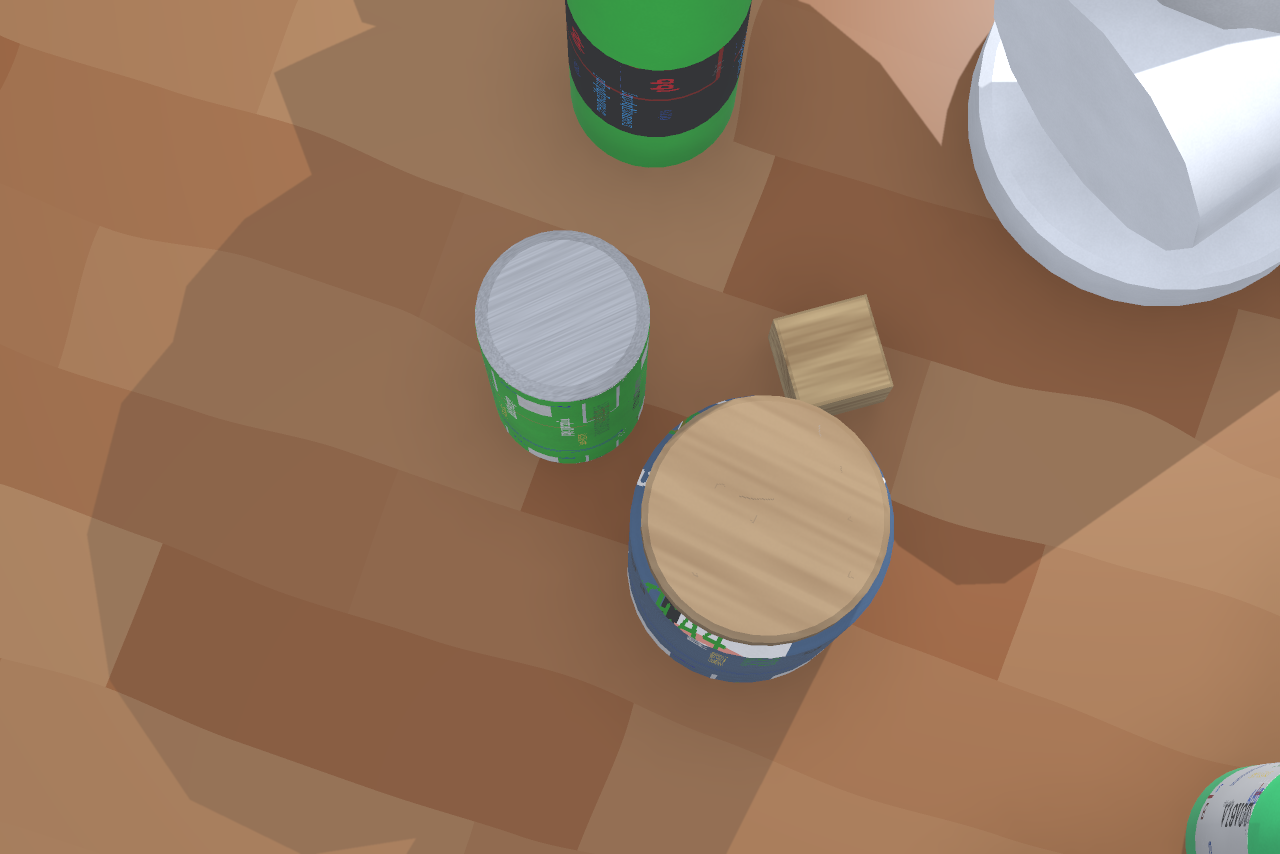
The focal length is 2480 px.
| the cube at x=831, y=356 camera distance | 33.4 inches |
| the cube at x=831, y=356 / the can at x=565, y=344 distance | 5.3 inches |
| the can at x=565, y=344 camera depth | 29.4 inches |
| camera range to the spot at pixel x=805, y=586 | 28.5 inches |
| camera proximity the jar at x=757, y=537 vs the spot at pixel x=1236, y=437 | the jar at x=757, y=537 |
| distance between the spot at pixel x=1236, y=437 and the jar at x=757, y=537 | 9.3 inches |
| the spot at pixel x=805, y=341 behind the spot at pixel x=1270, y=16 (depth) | 5.1 inches |
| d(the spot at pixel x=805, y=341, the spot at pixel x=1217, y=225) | 6.0 inches |
